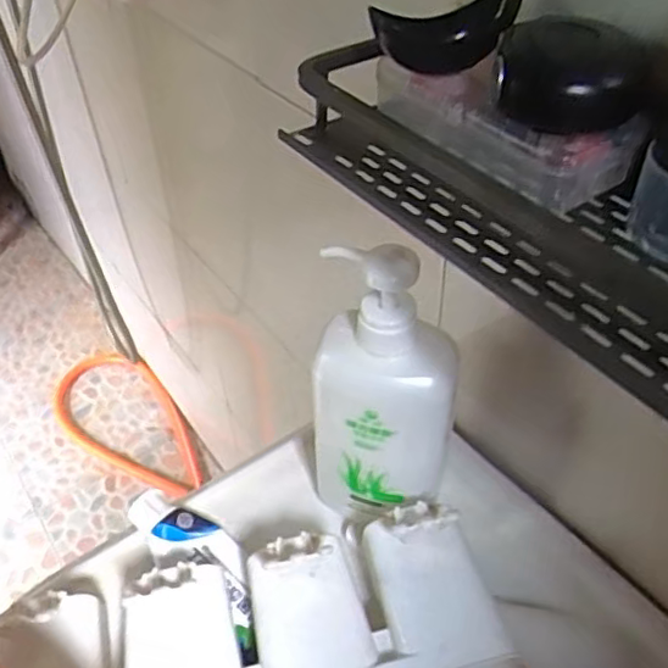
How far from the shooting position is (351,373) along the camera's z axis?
0.41 meters

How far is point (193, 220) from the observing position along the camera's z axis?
1079 mm

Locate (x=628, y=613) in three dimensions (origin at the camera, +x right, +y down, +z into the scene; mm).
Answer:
(189, 179, 446)

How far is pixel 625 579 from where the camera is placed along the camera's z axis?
1.499 feet

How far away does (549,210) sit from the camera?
0.30m

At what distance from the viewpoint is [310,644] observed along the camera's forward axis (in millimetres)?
406

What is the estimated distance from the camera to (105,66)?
98.3 cm

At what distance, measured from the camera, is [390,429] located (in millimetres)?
424

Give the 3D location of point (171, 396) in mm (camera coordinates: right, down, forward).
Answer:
(-383, 148, 1639)

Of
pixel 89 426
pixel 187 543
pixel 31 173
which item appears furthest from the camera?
pixel 31 173

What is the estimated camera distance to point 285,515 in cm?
52.4

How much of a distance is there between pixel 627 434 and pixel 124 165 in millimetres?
918

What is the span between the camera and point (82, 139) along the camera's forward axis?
136.5 centimetres

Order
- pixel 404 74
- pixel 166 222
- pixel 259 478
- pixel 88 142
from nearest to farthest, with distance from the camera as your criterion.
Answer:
pixel 404 74, pixel 259 478, pixel 166 222, pixel 88 142

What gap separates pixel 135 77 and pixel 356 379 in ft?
2.19

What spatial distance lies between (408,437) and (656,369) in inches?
8.24

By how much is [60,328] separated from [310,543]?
1.64m

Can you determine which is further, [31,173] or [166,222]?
[31,173]

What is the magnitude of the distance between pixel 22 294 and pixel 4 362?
30.5cm

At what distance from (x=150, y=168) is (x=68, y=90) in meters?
0.28

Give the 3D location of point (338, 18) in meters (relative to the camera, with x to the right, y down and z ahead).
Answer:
(0.004, -0.261, 0.575)

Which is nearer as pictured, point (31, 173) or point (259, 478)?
point (259, 478)

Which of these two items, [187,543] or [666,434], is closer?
[666,434]
